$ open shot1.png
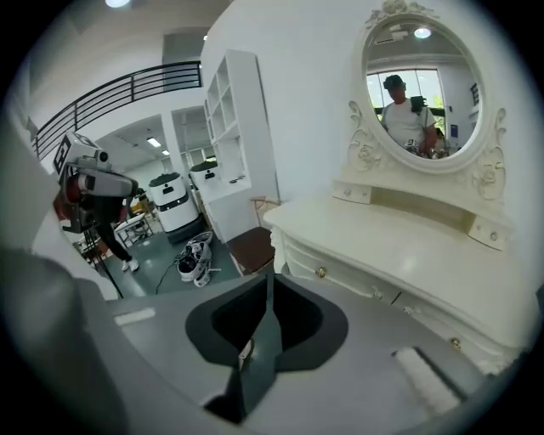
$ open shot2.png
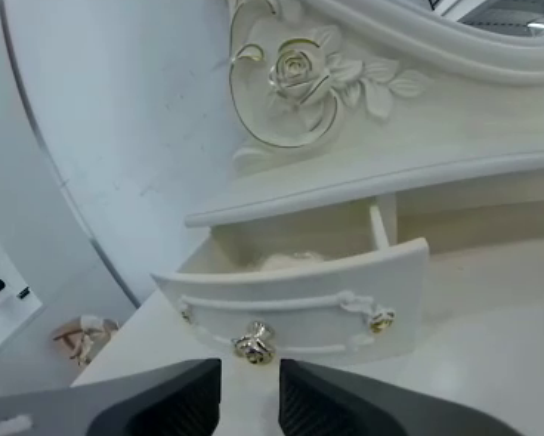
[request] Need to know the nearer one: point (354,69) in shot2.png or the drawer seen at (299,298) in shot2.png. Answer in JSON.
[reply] {"result": "drawer seen at (299,298) in shot2.png"}
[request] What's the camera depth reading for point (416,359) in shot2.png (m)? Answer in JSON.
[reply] {"result_m": 0.12}
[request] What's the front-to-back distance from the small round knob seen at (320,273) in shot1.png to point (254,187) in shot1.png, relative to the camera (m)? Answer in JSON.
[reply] {"result_m": 0.70}
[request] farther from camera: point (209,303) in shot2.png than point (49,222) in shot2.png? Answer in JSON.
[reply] {"result": false}
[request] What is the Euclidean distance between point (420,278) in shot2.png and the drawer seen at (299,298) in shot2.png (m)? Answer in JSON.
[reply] {"result_m": 0.06}
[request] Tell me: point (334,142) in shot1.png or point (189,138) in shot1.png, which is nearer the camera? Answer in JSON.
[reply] {"result": "point (334,142) in shot1.png"}
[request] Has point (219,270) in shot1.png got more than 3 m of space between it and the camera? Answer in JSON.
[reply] {"result": false}
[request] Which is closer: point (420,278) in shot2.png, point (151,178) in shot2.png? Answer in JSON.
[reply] {"result": "point (420,278) in shot2.png"}
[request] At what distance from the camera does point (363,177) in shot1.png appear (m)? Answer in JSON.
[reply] {"result_m": 0.49}
